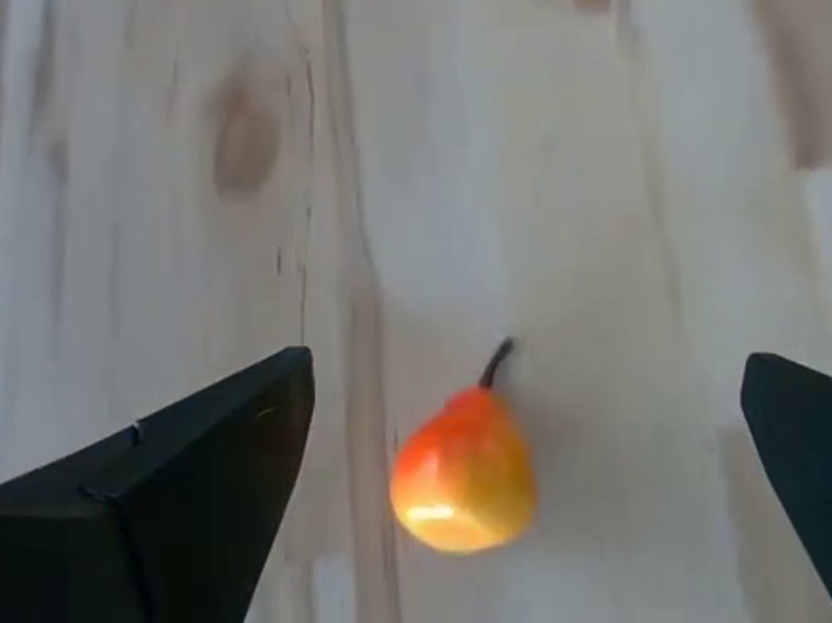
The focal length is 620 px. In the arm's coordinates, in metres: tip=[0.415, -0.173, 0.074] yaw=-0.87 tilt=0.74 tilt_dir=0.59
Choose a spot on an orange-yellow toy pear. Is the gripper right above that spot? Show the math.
Orange-yellow toy pear: pixel (460, 475)
Going straight down, the gripper lands at: (506, 419)
Gap right in the picture ~ -0.010 m
Gap up in the picture ~ -0.012 m
Picture right, in the arm's axes = (cos(yaw), sin(yaw)) = (cos(-0.87), sin(-0.87)) = (0.645, -0.764)
Picture up, in the arm's axes = (-sin(yaw), cos(yaw)) = (0.764, 0.645)
Move = gap right * picture right + gap up * picture up = -0.010 * (0.645, -0.764) + (-0.012) * (0.764, 0.645) = (-0.016, 0.000) m
Goal = tip + move = (0.415, -0.173) + (-0.016, 0.000) = (0.399, -0.173) m
Length of the move = sqrt((-0.016)**2 + 0.000**2) = 0.016 m
Lined up (within 0.02 m)? 0.016 < 0.02, so yes
